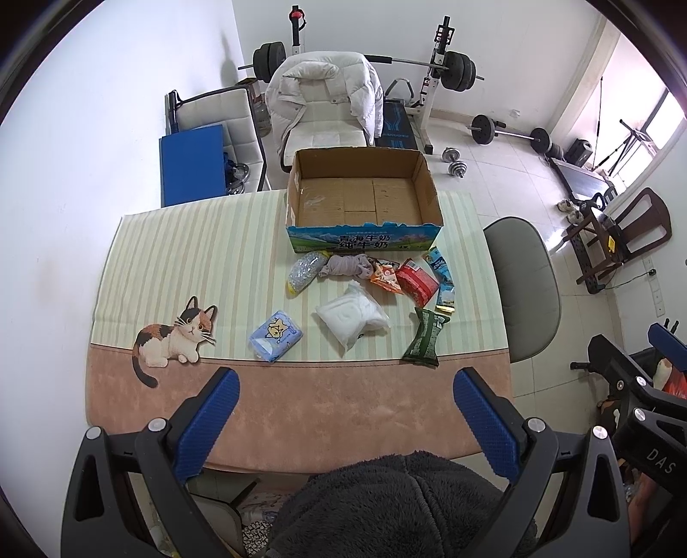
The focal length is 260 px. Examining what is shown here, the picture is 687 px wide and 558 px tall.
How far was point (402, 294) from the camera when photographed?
585 millimetres

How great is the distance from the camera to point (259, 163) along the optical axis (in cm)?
112.1

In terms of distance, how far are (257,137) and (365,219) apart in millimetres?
793

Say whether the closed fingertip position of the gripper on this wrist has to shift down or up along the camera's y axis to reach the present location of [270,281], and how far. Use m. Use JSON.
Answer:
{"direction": "up", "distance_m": 0.057}

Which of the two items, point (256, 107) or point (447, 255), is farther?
point (256, 107)

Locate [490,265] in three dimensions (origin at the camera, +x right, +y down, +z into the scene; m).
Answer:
(0.379, -0.069, 0.619)

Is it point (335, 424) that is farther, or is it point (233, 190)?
point (233, 190)

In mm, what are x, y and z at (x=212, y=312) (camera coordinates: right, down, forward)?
(-313, 49, 558)

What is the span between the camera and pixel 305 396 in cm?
50.0

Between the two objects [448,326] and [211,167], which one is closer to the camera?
[448,326]

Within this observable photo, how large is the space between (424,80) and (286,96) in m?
1.17

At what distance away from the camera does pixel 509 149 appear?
1900 millimetres

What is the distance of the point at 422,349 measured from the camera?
507mm

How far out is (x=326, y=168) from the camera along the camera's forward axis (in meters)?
0.66

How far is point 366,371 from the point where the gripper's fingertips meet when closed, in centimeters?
41.5

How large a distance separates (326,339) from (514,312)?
18.03 inches

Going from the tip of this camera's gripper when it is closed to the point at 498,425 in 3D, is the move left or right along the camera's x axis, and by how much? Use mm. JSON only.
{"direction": "right", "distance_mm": 54}

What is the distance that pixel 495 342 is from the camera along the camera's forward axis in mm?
546

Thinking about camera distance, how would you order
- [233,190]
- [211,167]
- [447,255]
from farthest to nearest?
1. [233,190]
2. [211,167]
3. [447,255]

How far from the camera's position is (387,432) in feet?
1.56

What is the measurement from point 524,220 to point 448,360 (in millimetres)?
402

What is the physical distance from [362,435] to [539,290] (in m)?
0.51

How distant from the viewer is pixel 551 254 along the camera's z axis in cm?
147.7

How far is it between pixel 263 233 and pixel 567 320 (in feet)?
6.06

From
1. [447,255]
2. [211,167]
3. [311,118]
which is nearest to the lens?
[447,255]

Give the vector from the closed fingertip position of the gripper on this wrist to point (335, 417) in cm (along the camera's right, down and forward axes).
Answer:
(-2.3, 22.0, 35.6)

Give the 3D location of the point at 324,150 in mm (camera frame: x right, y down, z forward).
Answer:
(-55, -358, 599)
